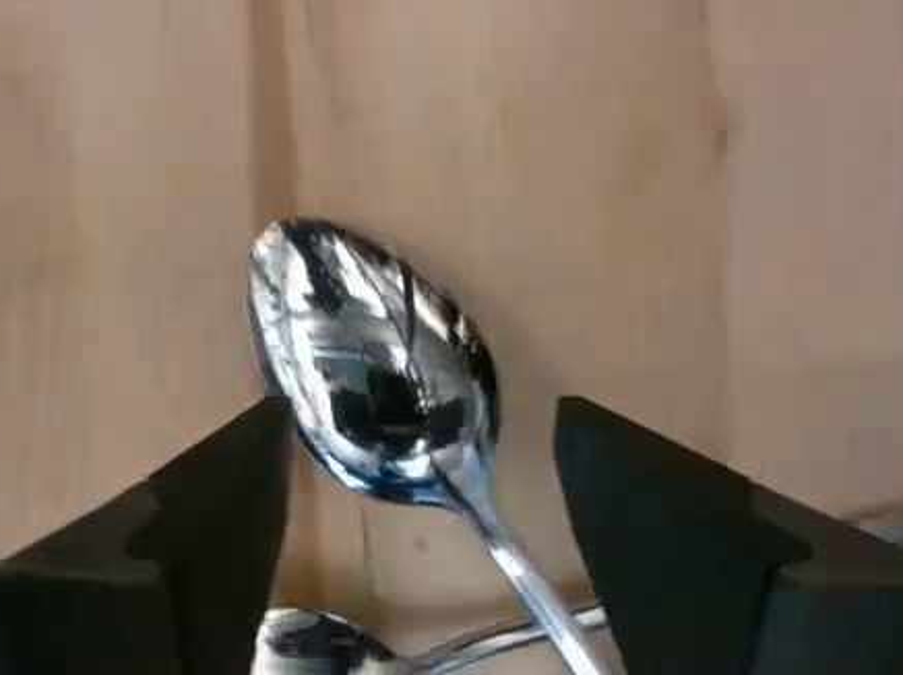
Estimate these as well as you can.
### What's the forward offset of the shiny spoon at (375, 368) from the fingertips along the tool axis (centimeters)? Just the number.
2.0

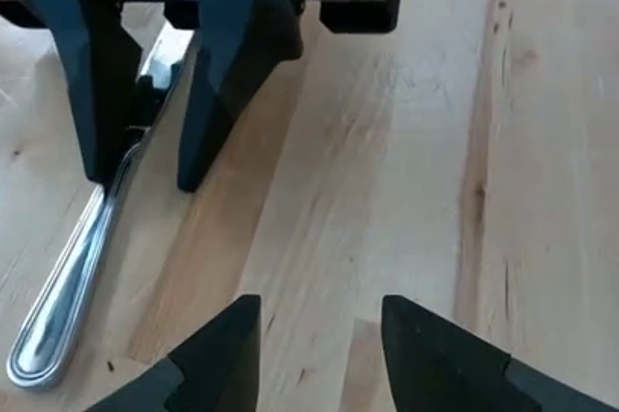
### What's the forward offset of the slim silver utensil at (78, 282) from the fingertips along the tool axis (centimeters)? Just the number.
6.7

